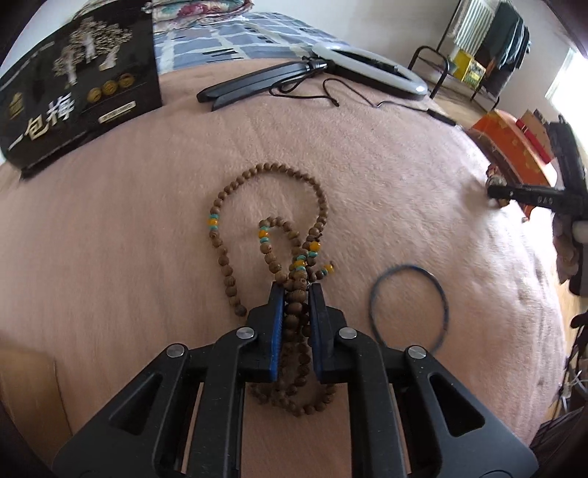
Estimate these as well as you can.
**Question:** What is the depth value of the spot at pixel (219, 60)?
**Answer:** approx. 313 millimeters

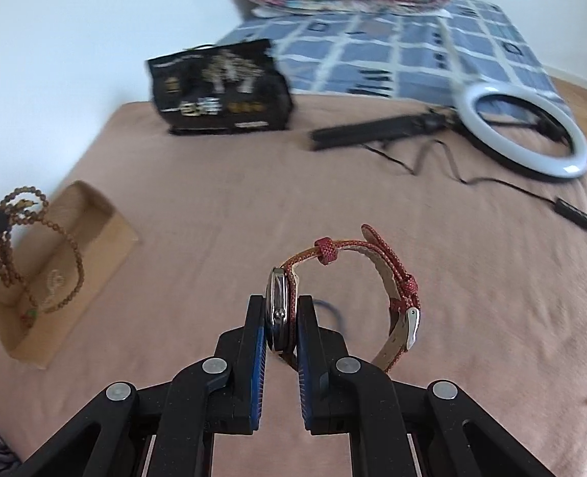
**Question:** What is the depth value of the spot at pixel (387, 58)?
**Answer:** approx. 607 millimeters

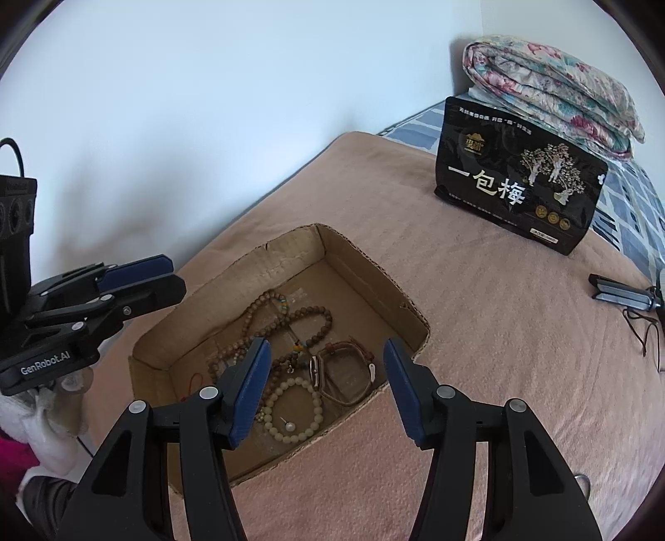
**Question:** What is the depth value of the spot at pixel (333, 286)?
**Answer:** approx. 279 millimeters

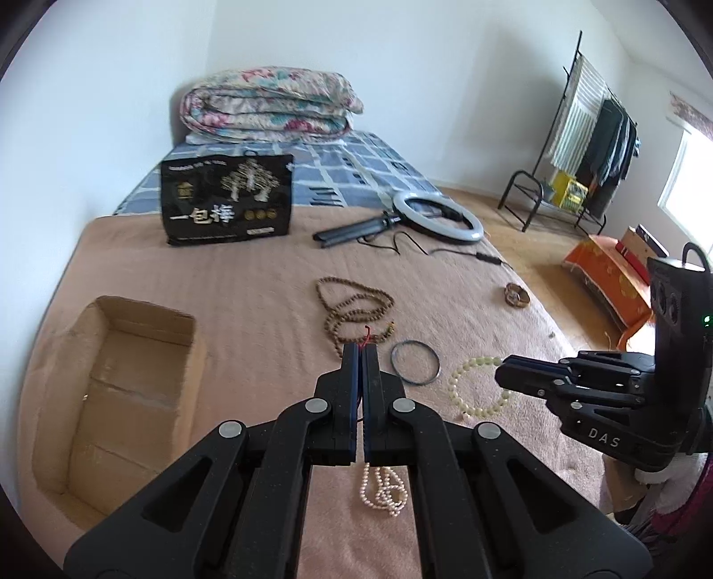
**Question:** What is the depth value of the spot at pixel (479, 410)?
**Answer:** approx. 305 millimeters

